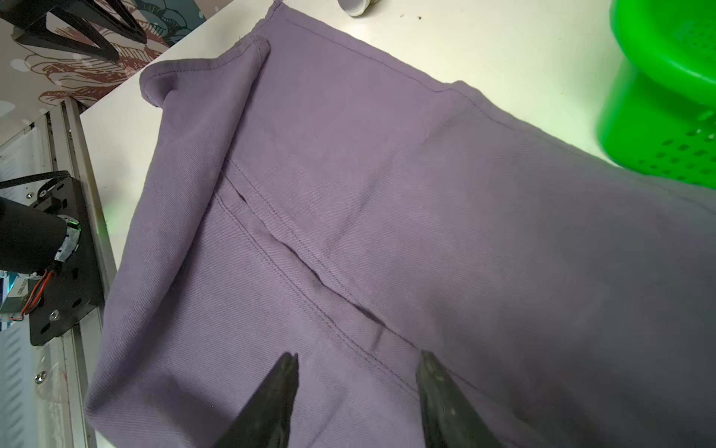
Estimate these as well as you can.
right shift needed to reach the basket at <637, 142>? yep
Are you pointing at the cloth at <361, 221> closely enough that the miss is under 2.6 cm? yep
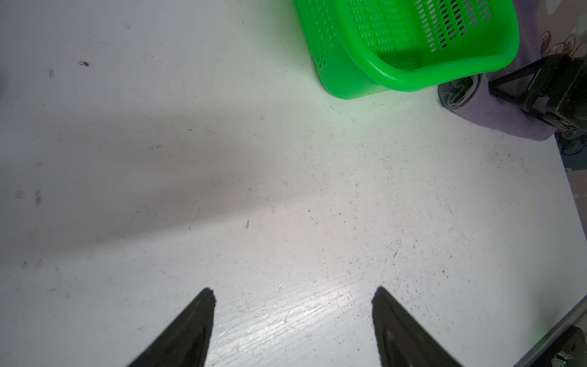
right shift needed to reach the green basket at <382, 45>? yep
